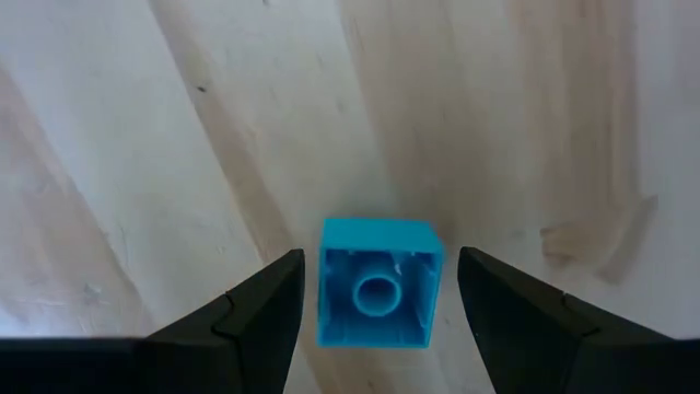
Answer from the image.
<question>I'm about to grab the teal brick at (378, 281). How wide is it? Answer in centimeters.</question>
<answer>3.1 centimeters.</answer>
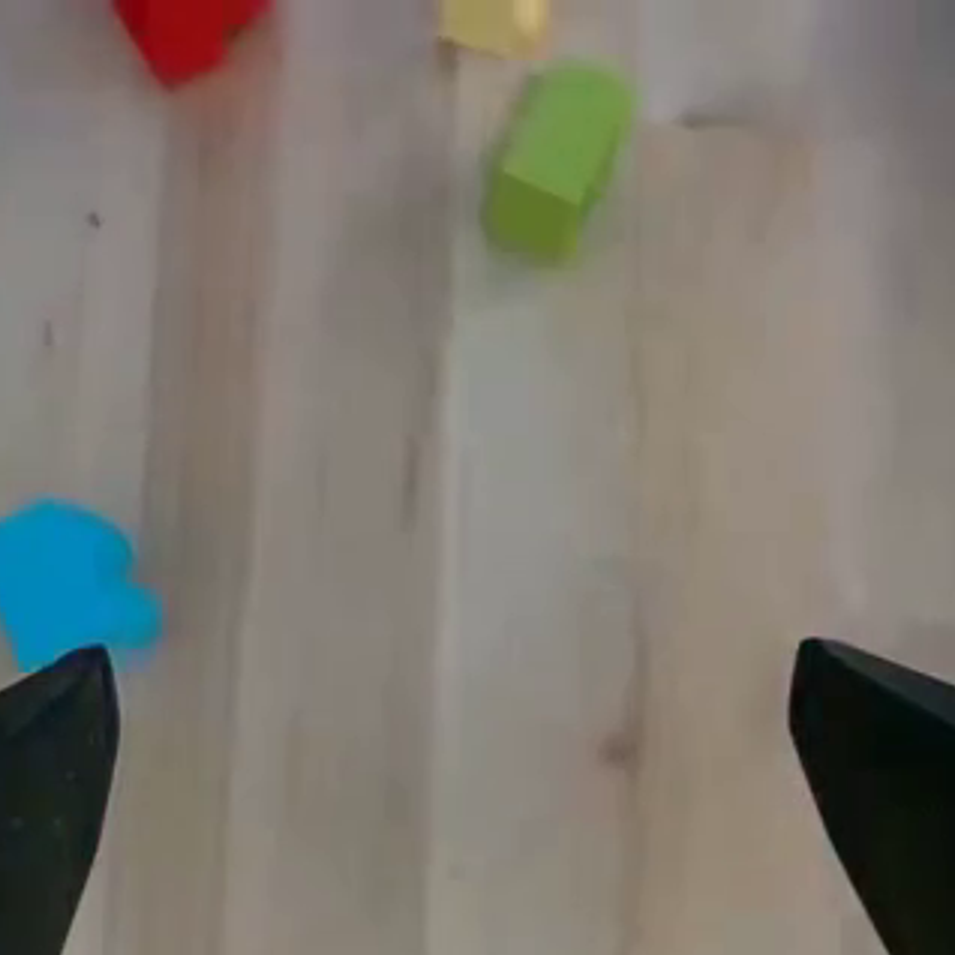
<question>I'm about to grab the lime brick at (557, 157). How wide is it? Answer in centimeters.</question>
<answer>2.5 centimeters.</answer>
